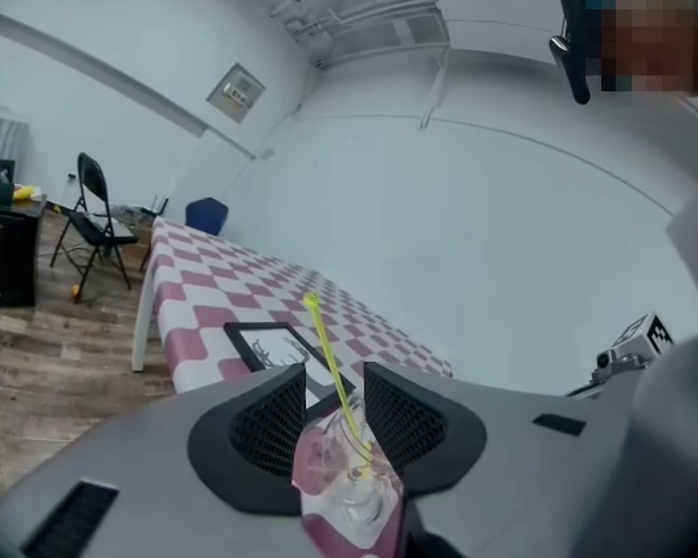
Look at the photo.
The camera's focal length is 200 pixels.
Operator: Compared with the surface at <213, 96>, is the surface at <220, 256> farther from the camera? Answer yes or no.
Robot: no
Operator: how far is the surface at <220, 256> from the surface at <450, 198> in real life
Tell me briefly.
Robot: Approximately 116.2 centimetres.
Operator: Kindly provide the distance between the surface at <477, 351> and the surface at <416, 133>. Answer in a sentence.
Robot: I'd say 141.1 centimetres.
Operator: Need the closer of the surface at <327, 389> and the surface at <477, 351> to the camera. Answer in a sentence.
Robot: The surface at <327, 389> is in front.
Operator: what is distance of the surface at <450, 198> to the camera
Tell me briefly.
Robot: Somewhere near 102.1 centimetres.
